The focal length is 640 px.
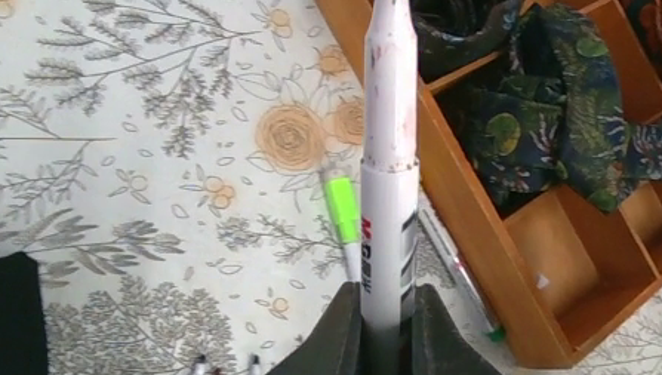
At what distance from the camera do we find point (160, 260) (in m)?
0.325

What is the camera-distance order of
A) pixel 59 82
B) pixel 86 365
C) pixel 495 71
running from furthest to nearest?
1. pixel 495 71
2. pixel 59 82
3. pixel 86 365

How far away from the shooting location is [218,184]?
0.344m

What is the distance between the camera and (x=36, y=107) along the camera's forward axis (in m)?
0.324

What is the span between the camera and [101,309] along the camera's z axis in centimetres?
31.1

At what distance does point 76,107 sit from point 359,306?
254 mm

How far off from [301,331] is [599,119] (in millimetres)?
191

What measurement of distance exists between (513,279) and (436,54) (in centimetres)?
12.9

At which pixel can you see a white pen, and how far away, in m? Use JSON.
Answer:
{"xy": [390, 132], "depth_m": 0.098}

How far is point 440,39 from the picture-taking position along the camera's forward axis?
1.051 ft

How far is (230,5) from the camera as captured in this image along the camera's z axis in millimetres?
369

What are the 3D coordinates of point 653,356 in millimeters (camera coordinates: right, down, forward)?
(222, 116, 412)

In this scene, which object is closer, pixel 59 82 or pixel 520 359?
pixel 59 82

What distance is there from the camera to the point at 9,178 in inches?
12.31

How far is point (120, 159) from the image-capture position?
33.1 cm

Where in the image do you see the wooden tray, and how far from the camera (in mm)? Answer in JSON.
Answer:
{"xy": [562, 260], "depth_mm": 401}

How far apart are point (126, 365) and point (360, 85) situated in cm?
19.9

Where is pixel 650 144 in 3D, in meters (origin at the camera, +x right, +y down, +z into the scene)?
(0.197, -0.027, 0.375)

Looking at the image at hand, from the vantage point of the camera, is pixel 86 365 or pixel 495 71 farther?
pixel 495 71
